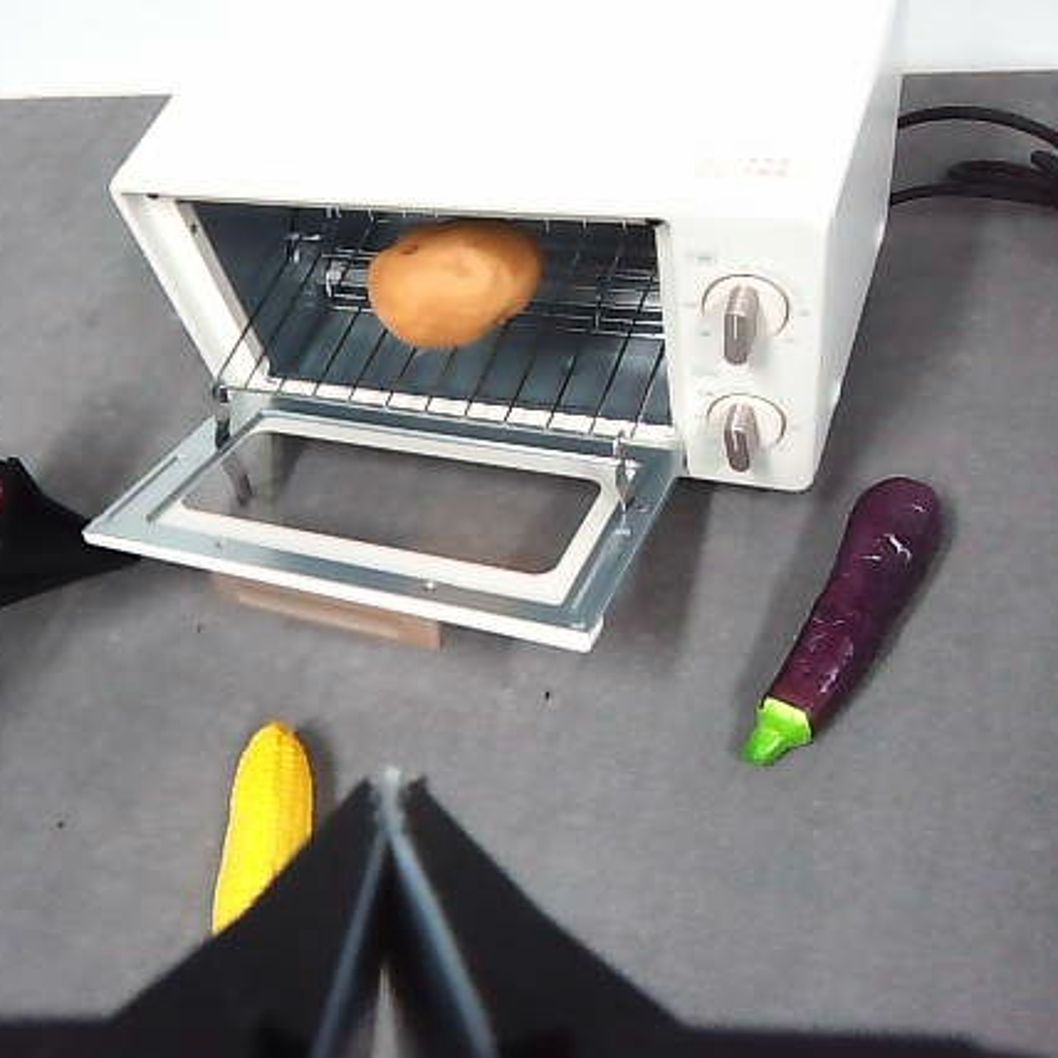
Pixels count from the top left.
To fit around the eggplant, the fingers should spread 36 mm.
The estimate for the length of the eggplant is 155 mm.
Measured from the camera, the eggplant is 543 mm away.
